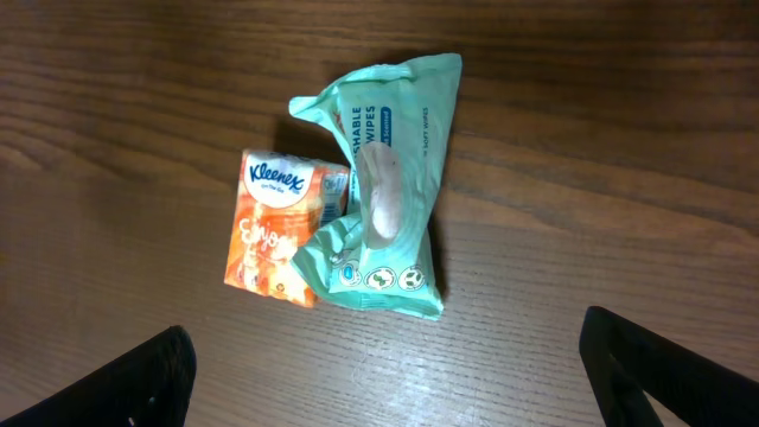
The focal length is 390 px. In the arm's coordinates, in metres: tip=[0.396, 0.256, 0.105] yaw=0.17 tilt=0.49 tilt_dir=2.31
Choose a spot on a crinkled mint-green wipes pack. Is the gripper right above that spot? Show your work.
Crinkled mint-green wipes pack: at (362, 262)
Going straight down, the gripper lands at: (427, 283)
Offset right in the image ≈ -0.024 m
Offset up in the image ≈ 0.011 m
Image right, in the arm's axes = (cos(yaw), sin(yaw)) = (cos(0.17), sin(0.17)) = (0.986, 0.169)
Image up, in the arm's axes = (-sin(yaw), cos(yaw)) = (-0.169, 0.986)
Move = offset right * image right + offset up * image up = -0.024 * (0.986, 0.169) + 0.011 * (-0.169, 0.986) = (-0.026, 0.007) m
Goal = tip + move = (0.396, 0.256) + (-0.026, 0.007) = (0.370, 0.263) m
Length of the move = sqrt((-0.026)^2 + 0.007^2) = 0.027 m
Lined up (within 0.02 m)? 0.027 >= 0.02, so no
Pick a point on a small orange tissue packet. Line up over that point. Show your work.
Small orange tissue packet: at (293, 187)
Going straight down, the gripper lands at: (427, 283)
Offset right in the image ≈ -0.064 m
Offset up in the image ≈ 0.043 m
Image right, in the arm's axes = (cos(yaw), sin(yaw)) = (cos(0.17), sin(0.17)) = (0.986, 0.169)
Image up, in the arm's axes = (-sin(yaw), cos(yaw)) = (-0.169, 0.986)
Move = offset right * image right + offset up * image up = -0.064 * (0.986, 0.169) + 0.043 * (-0.169, 0.986) = (-0.070, 0.032) m
Goal = tip + move = (0.396, 0.256) + (-0.070, 0.032) = (0.326, 0.288) m
Length of the move = sqrt((-0.070)^2 + 0.032^2) = 0.077 m
Lined up already (within 0.02 m)? 0.077 >= 0.02, so no
